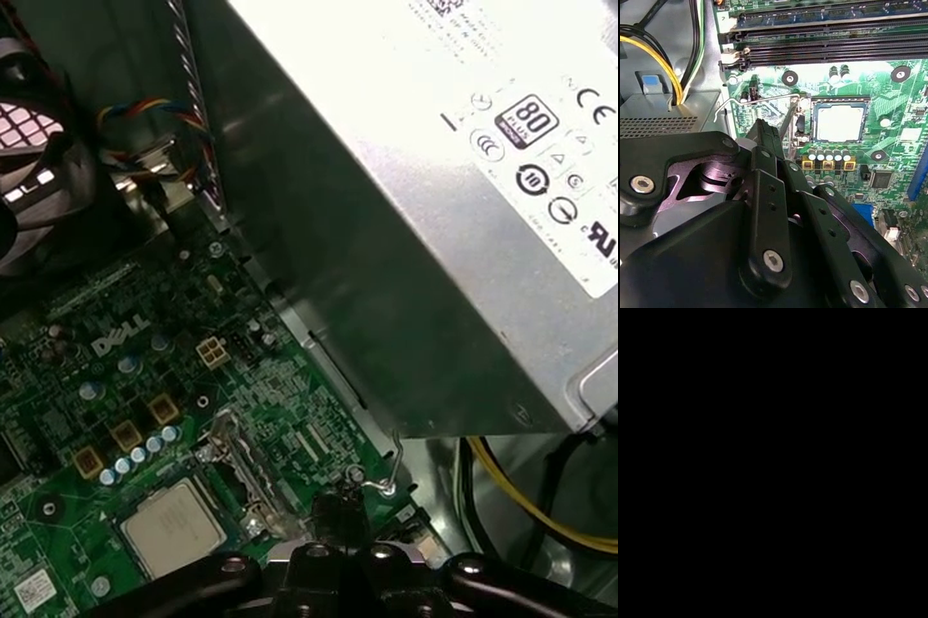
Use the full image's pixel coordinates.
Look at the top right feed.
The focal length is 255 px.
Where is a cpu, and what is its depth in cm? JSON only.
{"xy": [840, 122], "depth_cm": 19.9}
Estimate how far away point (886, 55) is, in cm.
16.2
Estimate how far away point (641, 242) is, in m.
0.068
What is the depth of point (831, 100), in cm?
19.1
